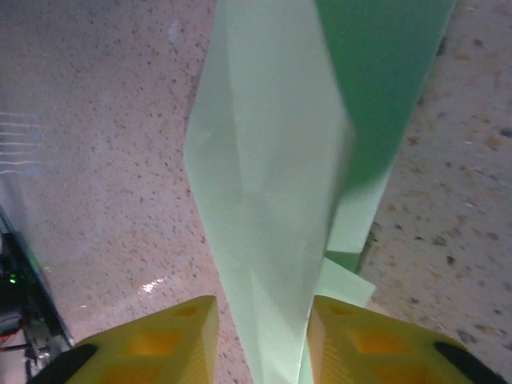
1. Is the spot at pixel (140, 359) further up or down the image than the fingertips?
down
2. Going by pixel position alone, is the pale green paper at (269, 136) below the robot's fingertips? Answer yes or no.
no
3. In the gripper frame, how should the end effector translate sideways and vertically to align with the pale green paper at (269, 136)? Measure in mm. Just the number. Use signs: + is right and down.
(3, -39)
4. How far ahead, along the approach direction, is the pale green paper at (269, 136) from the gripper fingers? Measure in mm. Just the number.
51
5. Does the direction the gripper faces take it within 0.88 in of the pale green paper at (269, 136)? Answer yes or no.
no
